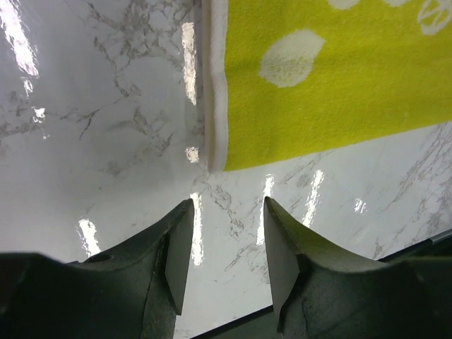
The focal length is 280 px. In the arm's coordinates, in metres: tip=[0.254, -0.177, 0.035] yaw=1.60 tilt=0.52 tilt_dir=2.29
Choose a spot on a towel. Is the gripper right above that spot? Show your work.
Towel: at (306, 77)
Where the gripper would land: (208, 178)
Error right in the image ≈ 0.056 m
Error up in the image ≈ 0.058 m
Image right, in the arm's axes = (cos(yaw), sin(yaw)) = (cos(1.60), sin(1.60)) = (-0.029, 1.000)
Image up, in the arm's axes = (-sin(yaw), cos(yaw)) = (-1.000, -0.029)
Move = error right × image right + error up × image up = 0.056 × (-0.029, 1.000) + 0.058 × (-1.000, -0.029) = (-0.060, 0.054) m
Goal = tip + move = (0.254, -0.177) + (-0.060, 0.054) = (0.194, -0.123) m
Distance to move = √((-0.060)² + 0.054²) = 0.081 m
Lined up (within 0.02 m)? 0.081 ≥ 0.02, so no
